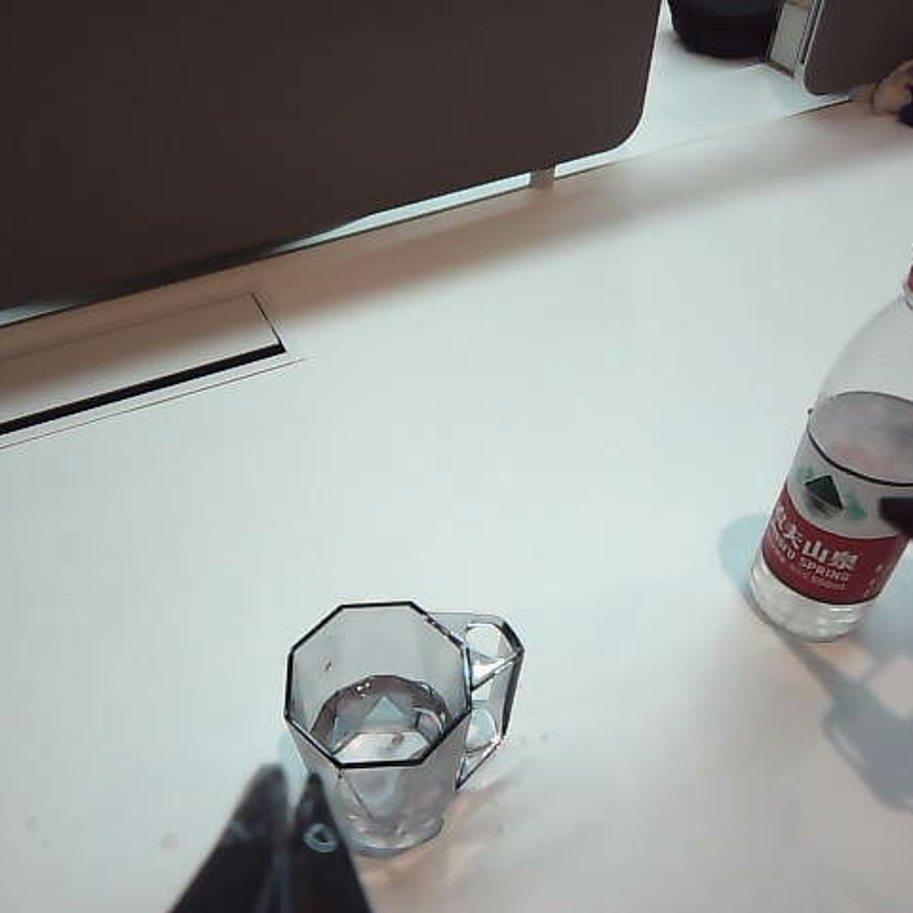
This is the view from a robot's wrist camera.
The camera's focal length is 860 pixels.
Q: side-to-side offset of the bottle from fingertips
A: right: 22.8cm
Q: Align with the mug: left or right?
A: right
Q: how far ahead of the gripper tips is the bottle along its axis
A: 27.5cm
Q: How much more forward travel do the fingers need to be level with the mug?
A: 25.4cm
